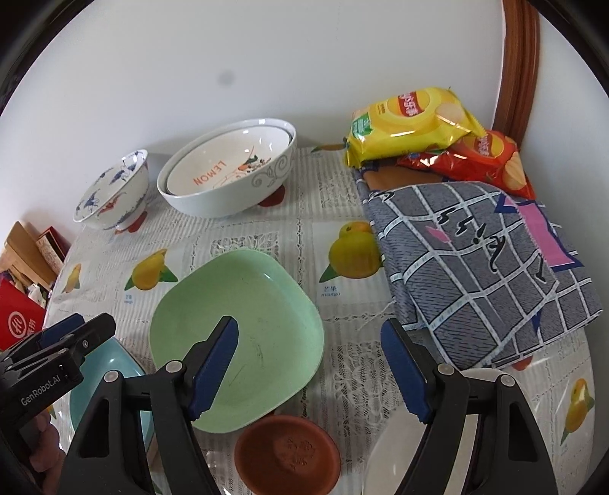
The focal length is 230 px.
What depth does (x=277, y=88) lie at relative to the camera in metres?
0.299

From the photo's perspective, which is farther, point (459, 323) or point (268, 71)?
point (268, 71)

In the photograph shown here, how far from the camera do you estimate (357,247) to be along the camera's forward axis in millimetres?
227

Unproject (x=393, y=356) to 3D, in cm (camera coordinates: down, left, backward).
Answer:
(4.3, -3.7, -9.3)

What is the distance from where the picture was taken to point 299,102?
0.322 meters

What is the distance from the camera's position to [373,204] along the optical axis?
20.8 centimetres

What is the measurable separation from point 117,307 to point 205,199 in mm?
186

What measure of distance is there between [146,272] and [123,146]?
30.9cm

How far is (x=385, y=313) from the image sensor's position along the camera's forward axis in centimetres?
18.9

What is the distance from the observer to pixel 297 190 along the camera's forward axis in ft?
0.976

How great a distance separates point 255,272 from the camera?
0.214 m

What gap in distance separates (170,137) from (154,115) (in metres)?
0.058

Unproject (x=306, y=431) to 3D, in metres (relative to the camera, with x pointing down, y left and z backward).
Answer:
(0.112, 0.002, -0.124)

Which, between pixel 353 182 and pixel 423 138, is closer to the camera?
pixel 423 138

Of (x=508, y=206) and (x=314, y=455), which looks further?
(x=508, y=206)

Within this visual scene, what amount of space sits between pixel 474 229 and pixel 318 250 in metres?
0.156

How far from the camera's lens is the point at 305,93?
0.309 meters

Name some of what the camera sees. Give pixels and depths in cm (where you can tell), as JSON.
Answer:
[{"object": "blue plate", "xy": [109, 356]}, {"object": "brown saucer", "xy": [287, 453], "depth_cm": 12.5}, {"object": "green plate", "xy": [244, 305], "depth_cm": 21.0}, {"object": "white bowl", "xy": [392, 453], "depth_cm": 9.1}, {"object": "folded checked cloth", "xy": [476, 266], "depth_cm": 16.7}]
